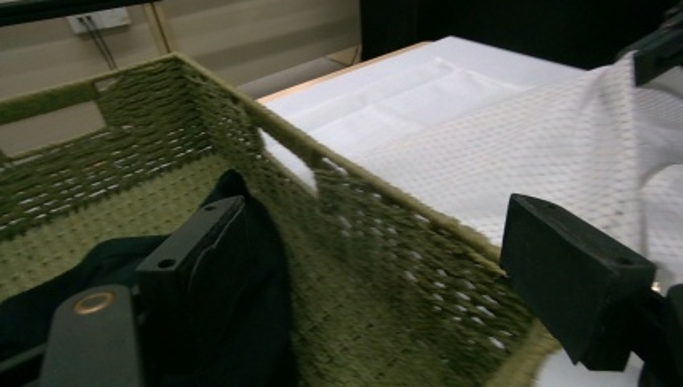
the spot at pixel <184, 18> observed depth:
1.35m
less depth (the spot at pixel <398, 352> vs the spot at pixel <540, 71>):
the spot at pixel <398, 352>
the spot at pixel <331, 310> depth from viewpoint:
0.24m
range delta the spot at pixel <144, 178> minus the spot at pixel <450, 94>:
-0.16m
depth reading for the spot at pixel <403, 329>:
0.23m
